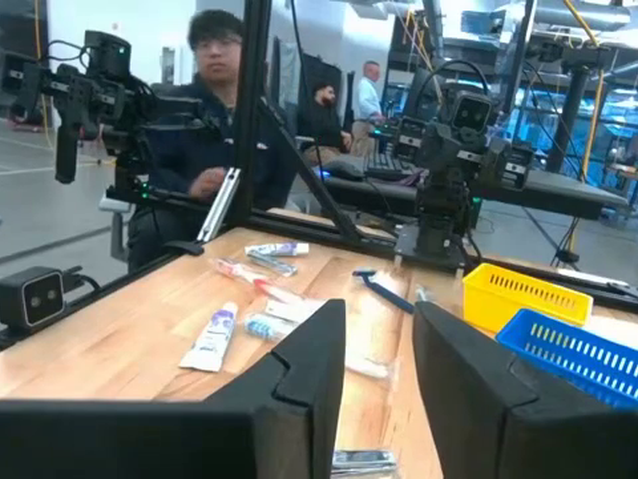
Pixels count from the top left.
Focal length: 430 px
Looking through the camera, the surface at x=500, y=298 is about 52 cm away.
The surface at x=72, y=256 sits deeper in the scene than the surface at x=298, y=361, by 240 cm.
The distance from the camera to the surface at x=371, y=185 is 108 cm.
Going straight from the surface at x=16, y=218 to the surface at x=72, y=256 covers 71 cm.
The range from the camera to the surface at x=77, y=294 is 51 cm.
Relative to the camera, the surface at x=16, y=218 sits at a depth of 285 cm.
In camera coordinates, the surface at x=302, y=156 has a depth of 77 cm.
